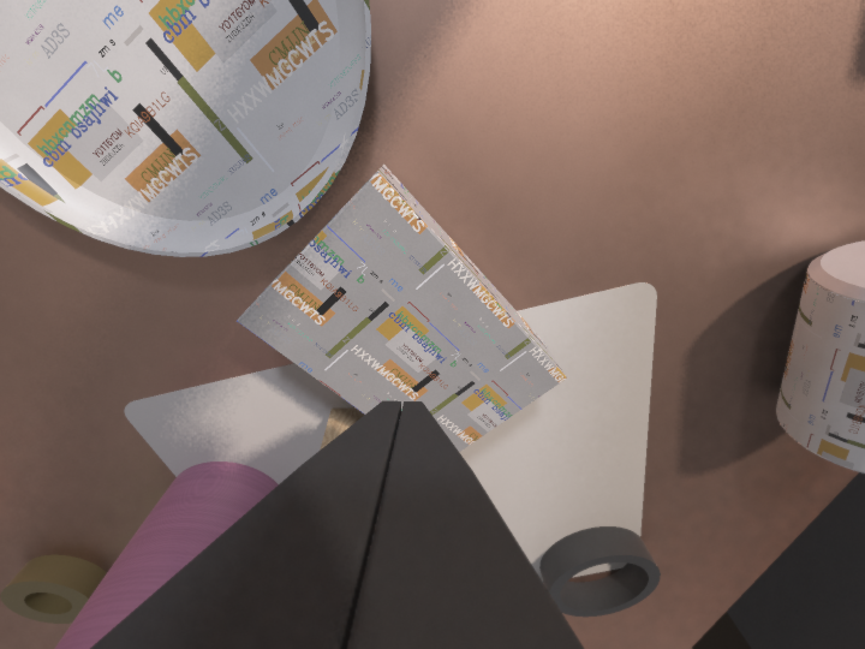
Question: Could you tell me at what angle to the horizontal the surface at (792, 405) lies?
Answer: Approximately 76 deg

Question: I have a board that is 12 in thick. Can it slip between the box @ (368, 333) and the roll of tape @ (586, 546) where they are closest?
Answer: No

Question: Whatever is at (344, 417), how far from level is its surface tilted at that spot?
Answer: Approximately 90 deg

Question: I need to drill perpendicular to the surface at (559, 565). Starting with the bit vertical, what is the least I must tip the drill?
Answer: Approximately 90 deg

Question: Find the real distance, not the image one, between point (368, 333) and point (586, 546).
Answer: Approximately 11 in

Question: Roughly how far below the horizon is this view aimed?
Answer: Approximately 62 deg

